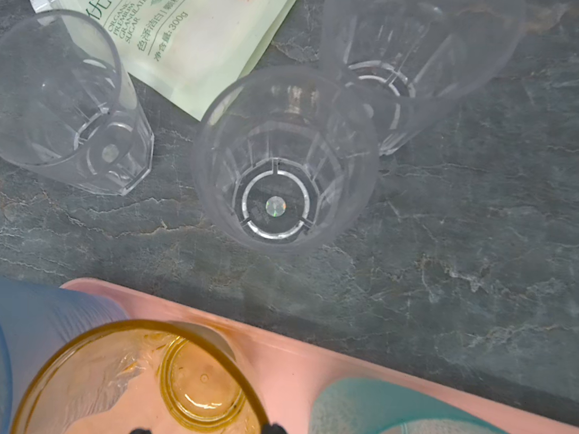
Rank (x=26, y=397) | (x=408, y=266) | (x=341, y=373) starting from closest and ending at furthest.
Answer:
(x=26, y=397) < (x=341, y=373) < (x=408, y=266)

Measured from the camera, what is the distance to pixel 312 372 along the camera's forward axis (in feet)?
0.762

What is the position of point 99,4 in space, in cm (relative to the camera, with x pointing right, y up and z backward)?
(-15.2, 16.1, -26.9)

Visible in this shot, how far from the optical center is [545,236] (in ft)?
0.867

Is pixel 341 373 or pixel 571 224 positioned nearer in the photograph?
pixel 341 373

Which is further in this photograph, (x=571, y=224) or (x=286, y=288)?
(x=571, y=224)

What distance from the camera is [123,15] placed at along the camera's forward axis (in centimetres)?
26.4

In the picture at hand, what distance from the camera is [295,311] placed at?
243 mm

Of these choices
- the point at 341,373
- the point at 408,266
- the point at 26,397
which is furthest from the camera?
the point at 408,266

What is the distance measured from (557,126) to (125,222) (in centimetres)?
29.2

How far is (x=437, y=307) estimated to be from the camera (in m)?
0.251

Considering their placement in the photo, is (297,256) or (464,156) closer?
(297,256)

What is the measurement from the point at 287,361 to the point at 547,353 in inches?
5.99

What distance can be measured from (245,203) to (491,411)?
18.7 centimetres

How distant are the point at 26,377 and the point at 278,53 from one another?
0.833 ft

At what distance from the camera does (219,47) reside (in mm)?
259

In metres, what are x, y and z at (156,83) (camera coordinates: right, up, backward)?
(-0.103, 0.096, -0.263)

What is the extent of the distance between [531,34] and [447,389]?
22.6 centimetres

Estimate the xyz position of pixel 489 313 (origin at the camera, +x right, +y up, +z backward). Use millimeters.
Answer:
(117, -57, -252)

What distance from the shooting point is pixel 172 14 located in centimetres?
26.4

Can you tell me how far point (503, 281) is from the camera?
0.843 feet

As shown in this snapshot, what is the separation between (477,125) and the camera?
0.906 feet

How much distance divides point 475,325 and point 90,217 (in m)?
0.268
